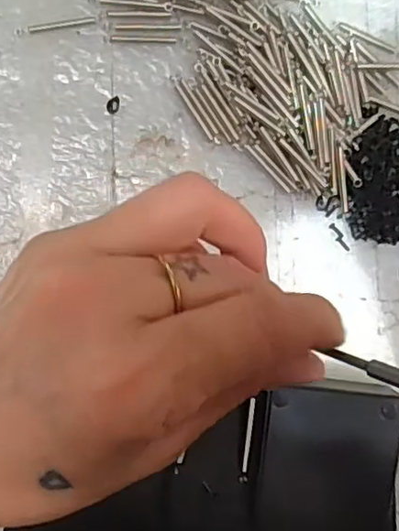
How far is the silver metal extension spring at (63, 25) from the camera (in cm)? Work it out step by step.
Edges: (17, 33), (100, 19)
Real size ≈ 3.9 cm
Apparent size = √((100 - 17)² + (33 - 19)²) = 84 px
Focal length ≈ 570 px
Distance from the camera = focal length × real size / apparent size = 570 × 3.9 / 84 = 26.5 cm
